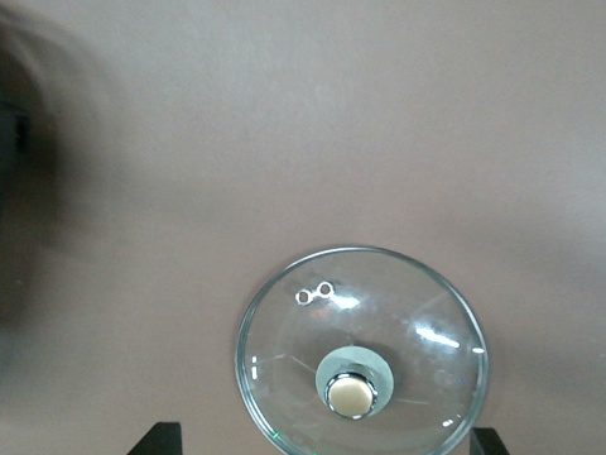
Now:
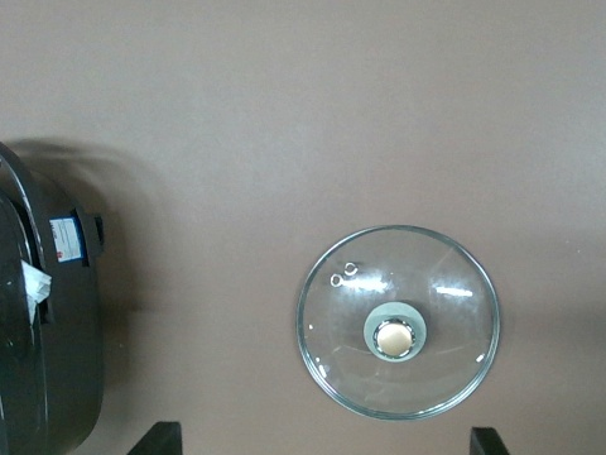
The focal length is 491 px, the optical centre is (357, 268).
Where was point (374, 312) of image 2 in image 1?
[336, 353]
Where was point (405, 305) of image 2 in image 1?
[376, 355]
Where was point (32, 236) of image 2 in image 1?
out of view
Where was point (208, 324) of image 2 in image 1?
[133, 292]
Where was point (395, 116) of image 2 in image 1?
[445, 118]
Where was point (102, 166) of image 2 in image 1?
[48, 50]
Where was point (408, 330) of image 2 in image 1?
[370, 390]
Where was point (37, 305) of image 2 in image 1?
out of view
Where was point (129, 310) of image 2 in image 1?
[39, 244]
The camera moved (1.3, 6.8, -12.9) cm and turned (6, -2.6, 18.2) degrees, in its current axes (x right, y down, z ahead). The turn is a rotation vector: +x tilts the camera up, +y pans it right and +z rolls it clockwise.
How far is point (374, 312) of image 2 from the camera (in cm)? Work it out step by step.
Match in image 1: (336, 353)
Lens distortion: small
With the camera's turn undone = (336, 353) rotated by (-6, 2.6, -18.2) degrees = (394, 405)
Shift in y = 405 − 312 = 93 px
Pixels from centre = 405 − 268 = 137 px
Depth = (focal length × move down − pixels from centre × move ahead) / shift = (491 × 6.8 − 137 × (-12.9)) / 93 = (3338.8 − (-1767.3)) / 93 = 5106.1 / 93 = 54.9 cm
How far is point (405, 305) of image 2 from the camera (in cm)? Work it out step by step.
Match in image 1: (376, 355)
Lens distortion: small
With the camera's turn undone = (376, 355) rotated by (-6, 2.6, -18.2) degrees = (434, 395)
Shift in y = 395 − 305 = 90 px
Pixels from centre = 395 − 268 = 127 px
Depth = (focal length × move down − pixels from centre × move ahead) / shift = (491 × 6.8 − 127 × (-12.9)) / 90 = (3338.8 − (-1638.3)) / 90 = 4977.1 / 90 = 55.3 cm
